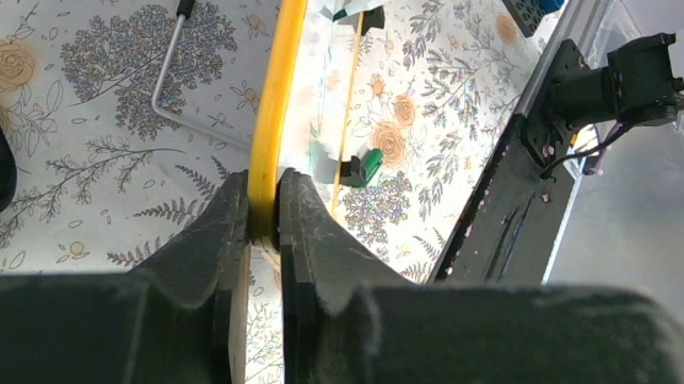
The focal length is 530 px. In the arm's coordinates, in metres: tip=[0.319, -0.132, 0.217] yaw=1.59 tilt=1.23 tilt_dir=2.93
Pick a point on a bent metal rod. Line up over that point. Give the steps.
Bent metal rod: at (178, 28)
Spot straight below the gripper: (90, 232)
Error right in the picture ≈ 0.046 m
Error up in the picture ≈ 0.143 m
Picture right, in the arm's axes = (cos(yaw), sin(yaw)) = (cos(1.59), sin(1.59)) = (-0.019, 1.000)
Picture up, in the arm's axes = (-sin(yaw), cos(yaw)) = (-1.000, -0.019)
Move = error right × picture right + error up × picture up = 0.046 × (-0.019, 1.000) + 0.143 × (-1.000, -0.019) = (-0.144, 0.043) m
New position = tip + move = (0.319, -0.132) + (-0.144, 0.043) = (0.175, -0.089) m
Distance to move = √((-0.144)² + 0.043²) = 0.150 m
Lined up before moving (within 0.02 m)? 0.150 ≥ 0.02, so no
